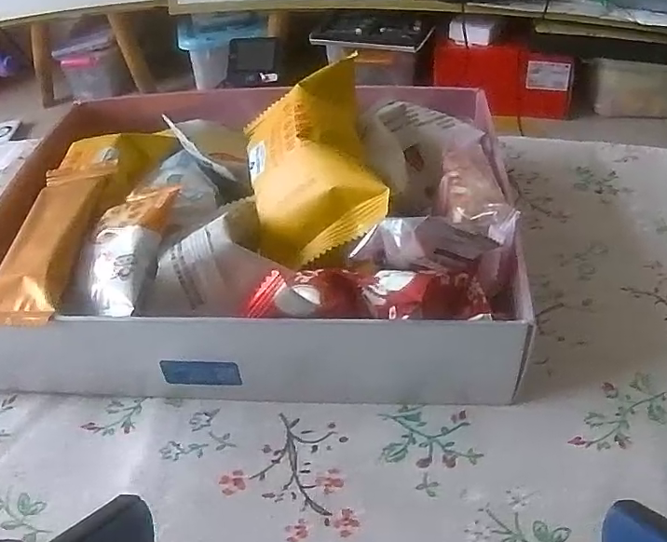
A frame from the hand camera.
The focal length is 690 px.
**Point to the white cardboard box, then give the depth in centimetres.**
column 235, row 365, 26.1 centimeters

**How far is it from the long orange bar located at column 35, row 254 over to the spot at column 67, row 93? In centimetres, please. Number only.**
109.7

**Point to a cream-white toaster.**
Not in this picture.

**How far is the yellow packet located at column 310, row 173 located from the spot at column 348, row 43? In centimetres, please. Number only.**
85.0

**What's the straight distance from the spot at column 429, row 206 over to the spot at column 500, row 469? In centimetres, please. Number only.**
13.6

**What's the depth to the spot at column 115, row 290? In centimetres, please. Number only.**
26.5

